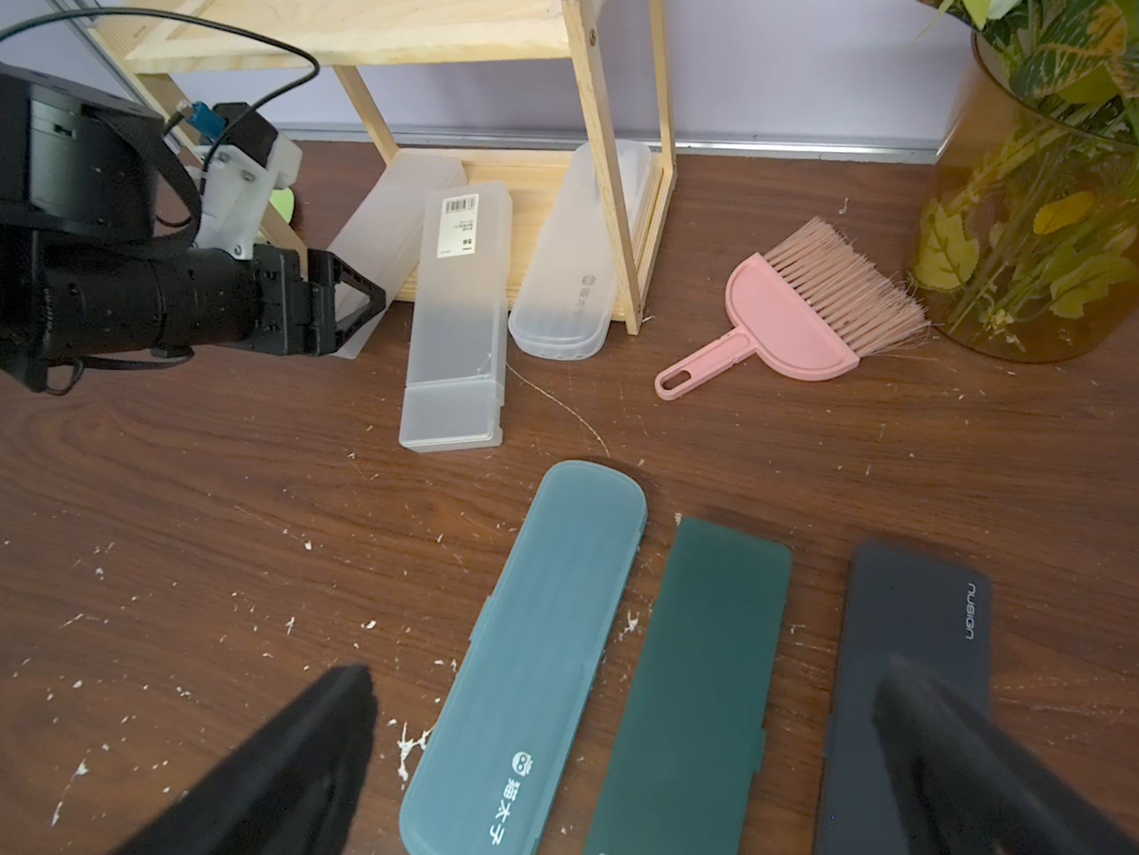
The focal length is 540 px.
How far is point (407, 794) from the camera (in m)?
0.295
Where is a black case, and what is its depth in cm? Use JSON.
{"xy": [915, 611], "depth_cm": 29.4}
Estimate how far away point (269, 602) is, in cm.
38.2
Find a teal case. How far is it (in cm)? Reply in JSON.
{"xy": [484, 782], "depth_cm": 29.0}
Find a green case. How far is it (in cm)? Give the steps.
Pixel: (689, 735)
Opposite edges: (630, 693), (761, 728)
Size in the image = √((761 − 630)² + (728 − 693)²) = 136 px
Actual size ≈ 6.9 cm
Depth = focal length × actual size / size in the image = 540 × 6.9 / 136 = 27.4 cm
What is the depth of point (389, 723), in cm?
32.8
